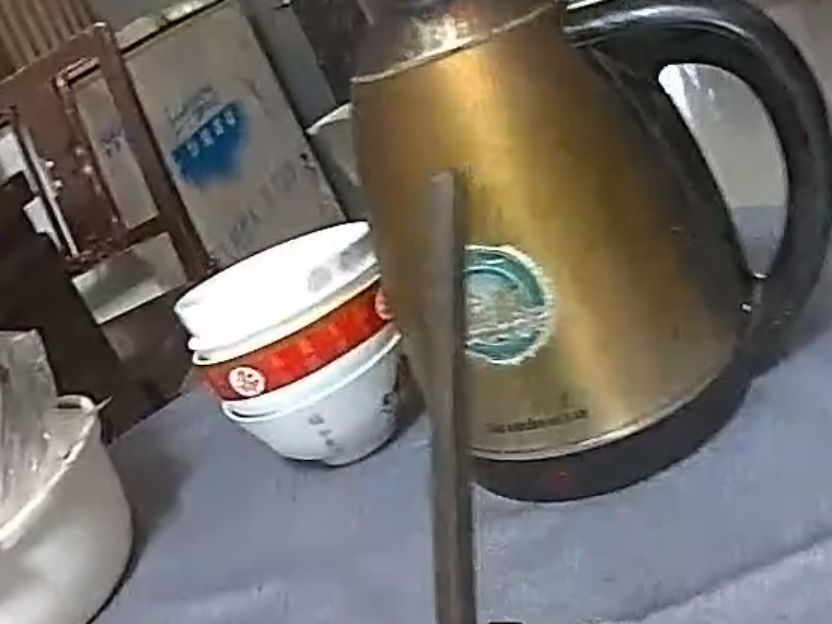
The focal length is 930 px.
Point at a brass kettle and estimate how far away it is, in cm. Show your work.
Location: (624, 324)
Opposite edges: (370, 212), (820, 269)
Span in the image = √((820 - 370)² + (269 - 212)²) = 454 px
Real span ≈ 18.8 cm
Distance = focal length · real span / span in the image = 930 · 18.8 / 454 = 38.5 cm
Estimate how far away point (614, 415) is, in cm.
37.1
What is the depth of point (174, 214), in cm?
141.7
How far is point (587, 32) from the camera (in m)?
0.34
